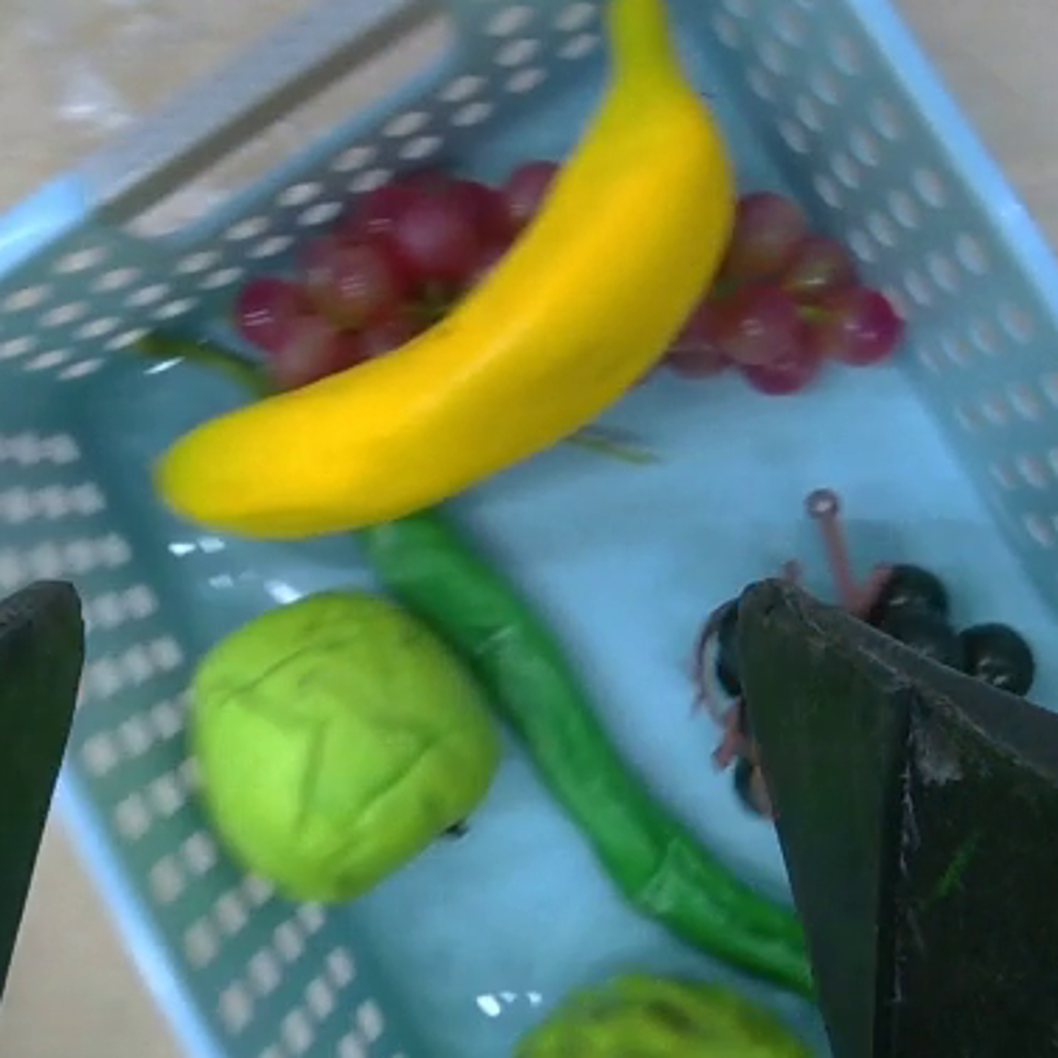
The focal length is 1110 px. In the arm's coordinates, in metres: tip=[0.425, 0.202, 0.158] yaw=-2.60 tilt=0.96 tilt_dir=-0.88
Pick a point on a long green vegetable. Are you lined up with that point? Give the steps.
Long green vegetable: pixel (427, 565)
Spot straight below the gripper: (523, 577)
Error right in the image ≈ -0.022 m
Error up in the image ≈ 0.003 m
Image right, in the arm's axes = (cos(yaw), sin(yaw)) = (cos(-2.60), sin(-2.60)) = (-0.857, -0.516)
Image up, in the arm's axes = (-sin(yaw), cos(yaw)) = (0.516, -0.857)
Move = error right × image right + error up × image up = -0.022 × (-0.857, -0.516) + 0.003 × (0.516, -0.857) = (0.020, 0.009) m
Goal = tip + move = (0.425, 0.202) + (0.020, 0.009) = (0.445, 0.211) m
Length of the move = √(0.020² + 0.009²) = 0.022 m
Lined up (within 0.02 m)? 0.022 ≥ 0.02, so no
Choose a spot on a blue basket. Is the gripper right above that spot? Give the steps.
Blue basket: pixel (1000, 458)
Spot straight below the gripper: (523, 577)
Error right in the image ≈ 0.107 m
Error up in the image ≈ 0.027 m
Image right, in the arm's axes = (cos(yaw), sin(yaw)) = (cos(-2.60), sin(-2.60)) = (-0.857, -0.516)
Image up, in the arm's axes = (-sin(yaw), cos(yaw)) = (0.516, -0.857)
Move = error right × image right + error up × image up = 0.107 × (-0.857, -0.516) + 0.027 × (0.516, -0.857) = (-0.078, -0.078) m
Goal = tip + move = (0.425, 0.202) + (-0.078, -0.078) = (0.347, 0.124) m
Length of the move = √((-0.078)² + (-0.078)²) = 0.110 m
Lined up (within 0.02 m)? 0.110 ≥ 0.02, so no
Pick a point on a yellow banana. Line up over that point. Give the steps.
Yellow banana: pixel (596, 290)
Spot straight below the gripper: (523, 577)
Error right in the image ≈ 0.023 m
Error up in the image ≈ 0.055 m
Image right, in the arm's axes = (cos(yaw), sin(yaw)) = (cos(-2.60), sin(-2.60)) = (-0.857, -0.516)
Image up, in the arm's axes = (-sin(yaw), cos(yaw)) = (0.516, -0.857)
Move = error right × image right + error up × image up = 0.023 × (-0.857, -0.516) + 0.055 × (0.516, -0.857) = (0.009, -0.059) m
Goal = tip + move = (0.425, 0.202) + (0.009, -0.059) = (0.434, 0.143) m
Length of the move = √(0.009² + (-0.059)²) = 0.060 m
Lined up before moving (within 0.02 m)? 0.060 ≥ 0.02, so no
